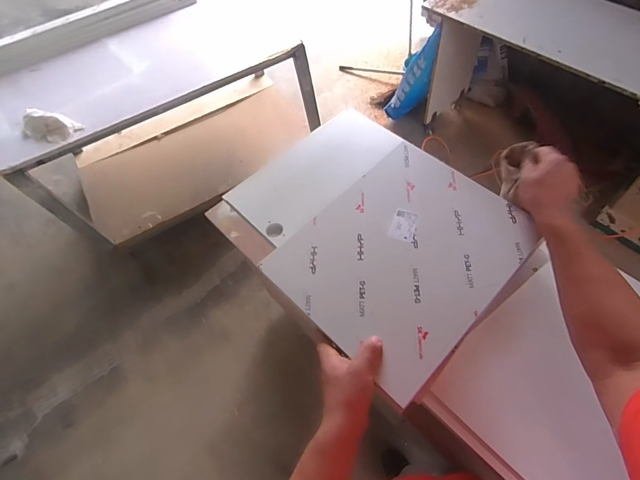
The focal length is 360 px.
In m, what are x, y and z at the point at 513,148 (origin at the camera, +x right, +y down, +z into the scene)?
(0.327, -0.155, 0.580)

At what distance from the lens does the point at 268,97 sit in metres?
2.491

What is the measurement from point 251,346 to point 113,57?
4.755 feet

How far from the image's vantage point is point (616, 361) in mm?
400

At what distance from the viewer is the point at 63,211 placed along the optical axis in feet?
5.365

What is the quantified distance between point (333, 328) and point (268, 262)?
0.155 meters

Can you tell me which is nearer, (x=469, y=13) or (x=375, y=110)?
(x=469, y=13)

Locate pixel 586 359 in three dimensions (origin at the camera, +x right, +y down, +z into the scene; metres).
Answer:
(0.343, 0.154, 0.432)

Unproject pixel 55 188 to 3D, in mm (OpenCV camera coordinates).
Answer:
(-1567, -310, 2351)

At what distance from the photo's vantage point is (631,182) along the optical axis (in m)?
1.760

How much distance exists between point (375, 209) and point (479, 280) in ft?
0.674

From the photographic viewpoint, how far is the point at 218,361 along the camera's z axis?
174.5 cm

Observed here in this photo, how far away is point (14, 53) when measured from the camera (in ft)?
5.548

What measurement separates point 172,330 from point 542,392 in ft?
5.622

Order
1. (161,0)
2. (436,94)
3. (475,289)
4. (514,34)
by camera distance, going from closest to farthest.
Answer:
(475,289) → (514,34) → (161,0) → (436,94)

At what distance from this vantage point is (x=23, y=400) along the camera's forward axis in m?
1.815

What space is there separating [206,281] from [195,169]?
638 millimetres

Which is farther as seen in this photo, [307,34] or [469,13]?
[307,34]

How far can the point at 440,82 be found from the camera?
210.7 cm

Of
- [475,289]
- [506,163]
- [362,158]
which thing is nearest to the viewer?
[475,289]

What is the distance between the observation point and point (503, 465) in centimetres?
51.0

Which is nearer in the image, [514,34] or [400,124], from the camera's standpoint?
[514,34]

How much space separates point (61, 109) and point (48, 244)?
897 millimetres
